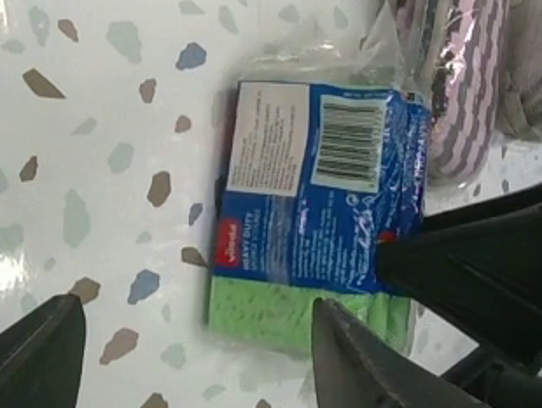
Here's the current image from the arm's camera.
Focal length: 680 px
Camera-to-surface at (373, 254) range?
29.0 centimeters

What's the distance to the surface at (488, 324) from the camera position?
28.2 centimeters

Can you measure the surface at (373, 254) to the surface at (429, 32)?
15.7 centimeters

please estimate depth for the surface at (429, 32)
38.5 centimeters

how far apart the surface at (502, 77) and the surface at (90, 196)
28.9 centimeters

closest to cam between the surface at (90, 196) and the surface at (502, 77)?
the surface at (90, 196)

